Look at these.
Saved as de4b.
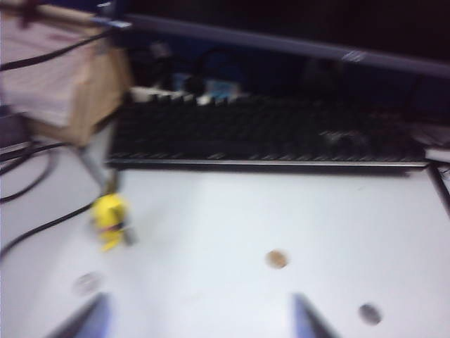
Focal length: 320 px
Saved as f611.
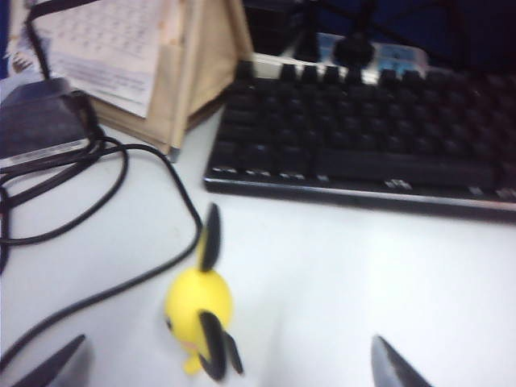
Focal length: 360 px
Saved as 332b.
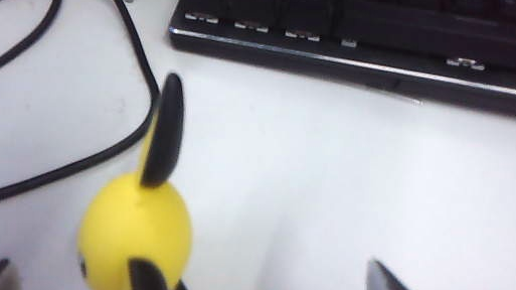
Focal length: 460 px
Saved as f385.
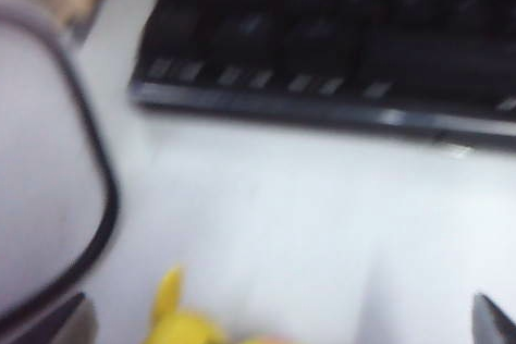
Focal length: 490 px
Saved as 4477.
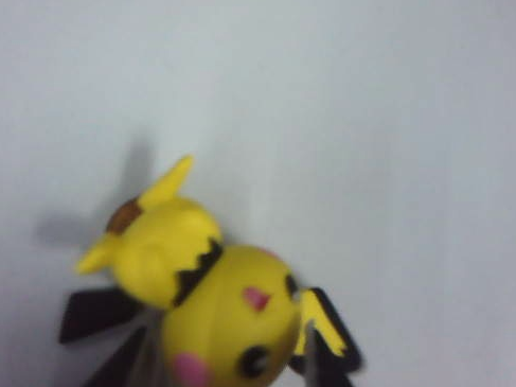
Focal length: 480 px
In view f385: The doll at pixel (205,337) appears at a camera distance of 13 cm.
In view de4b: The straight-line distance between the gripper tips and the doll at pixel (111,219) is 20 cm.
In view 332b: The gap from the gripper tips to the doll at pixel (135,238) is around 2 cm.
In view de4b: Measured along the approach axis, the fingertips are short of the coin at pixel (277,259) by 17 cm.
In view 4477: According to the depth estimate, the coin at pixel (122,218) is 10 cm from the camera.
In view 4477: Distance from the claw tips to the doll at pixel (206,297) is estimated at 1 cm.
